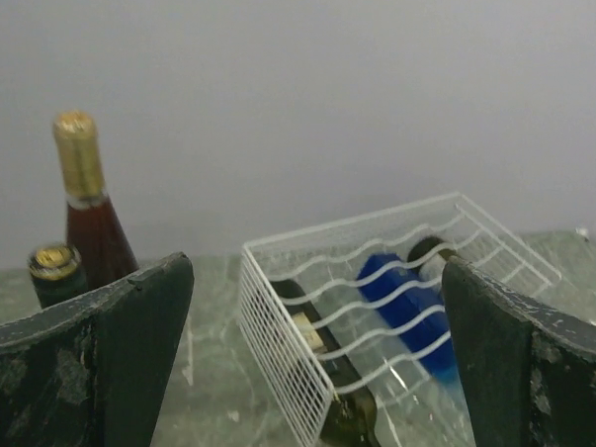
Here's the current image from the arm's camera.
[request] Does `assert z(the dark green wine bottle located at x=353, y=410) >= z(the labelled bottle located at x=55, y=269)` pass, with z the distance along the camera's optical axis?
[reply] Yes.
[request] Which has fewer pixel columns between it and the image's left edge: the dark green wine bottle located at x=353, y=410 or the labelled bottle located at x=55, y=269?
[reply] The labelled bottle.
[request] Measured horizontally, which side edge of the photo is a shorter distance from the labelled bottle located at x=55, y=269: right or left?
[reply] Left.
